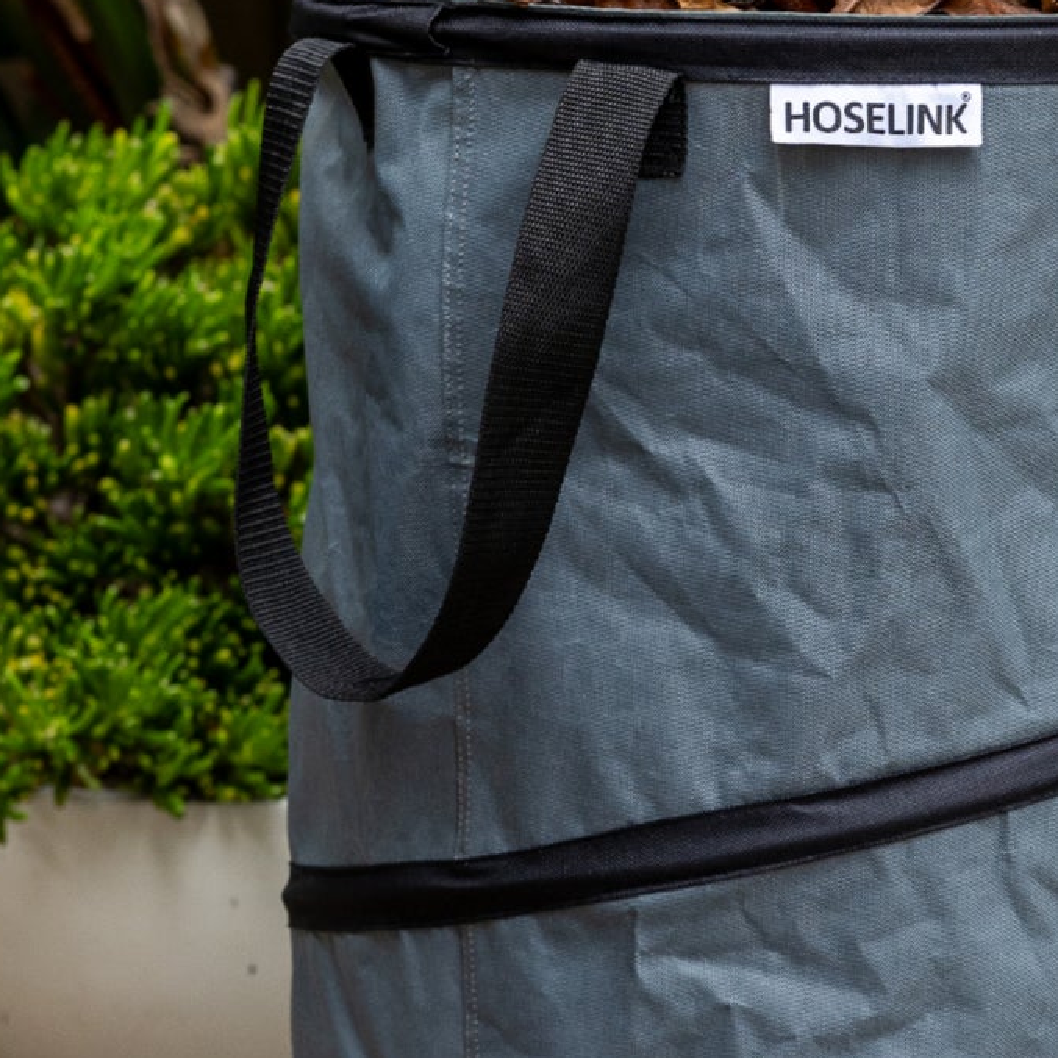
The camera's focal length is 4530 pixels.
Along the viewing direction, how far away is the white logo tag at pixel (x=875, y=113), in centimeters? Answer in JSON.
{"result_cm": 169.5}
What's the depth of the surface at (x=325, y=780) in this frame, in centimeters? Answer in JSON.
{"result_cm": 187.7}
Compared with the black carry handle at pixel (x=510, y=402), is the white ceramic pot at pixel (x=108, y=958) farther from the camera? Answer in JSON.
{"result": true}
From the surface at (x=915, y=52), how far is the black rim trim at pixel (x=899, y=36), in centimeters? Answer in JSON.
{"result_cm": 0.9}
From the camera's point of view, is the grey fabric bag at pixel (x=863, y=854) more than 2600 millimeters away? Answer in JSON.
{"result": false}
